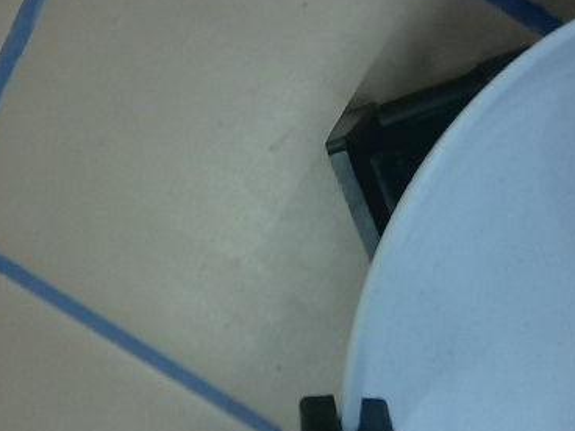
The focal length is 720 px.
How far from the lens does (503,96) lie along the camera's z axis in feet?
0.634

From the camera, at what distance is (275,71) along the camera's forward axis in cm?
31.6

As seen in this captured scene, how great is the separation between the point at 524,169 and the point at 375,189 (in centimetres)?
5.5

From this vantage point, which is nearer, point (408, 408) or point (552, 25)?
point (408, 408)

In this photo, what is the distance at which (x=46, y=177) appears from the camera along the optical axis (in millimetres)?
348

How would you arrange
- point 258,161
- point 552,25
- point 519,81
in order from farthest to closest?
1. point 258,161
2. point 552,25
3. point 519,81

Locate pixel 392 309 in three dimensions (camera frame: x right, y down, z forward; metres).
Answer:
(0.030, 0.027, 0.207)

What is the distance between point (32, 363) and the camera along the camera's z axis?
1.249ft

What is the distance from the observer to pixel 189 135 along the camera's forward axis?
1.086 feet

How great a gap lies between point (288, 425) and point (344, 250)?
0.098m

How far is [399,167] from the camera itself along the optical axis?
0.268 meters

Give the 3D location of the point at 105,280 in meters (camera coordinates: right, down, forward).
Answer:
(-0.090, 0.032, 0.360)

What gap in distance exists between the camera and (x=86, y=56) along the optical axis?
0.328 metres

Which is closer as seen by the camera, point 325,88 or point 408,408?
point 408,408

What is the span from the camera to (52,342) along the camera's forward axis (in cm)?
37.5

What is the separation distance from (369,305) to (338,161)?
6.1 centimetres

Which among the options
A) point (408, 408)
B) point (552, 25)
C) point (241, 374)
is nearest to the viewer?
point (408, 408)

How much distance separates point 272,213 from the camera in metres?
0.336

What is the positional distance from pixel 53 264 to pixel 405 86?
192mm

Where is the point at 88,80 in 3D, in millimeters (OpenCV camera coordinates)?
(-92, -62, 331)

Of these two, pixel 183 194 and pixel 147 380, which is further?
pixel 147 380

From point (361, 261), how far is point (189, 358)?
0.332 ft

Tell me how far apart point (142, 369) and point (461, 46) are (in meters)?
0.220
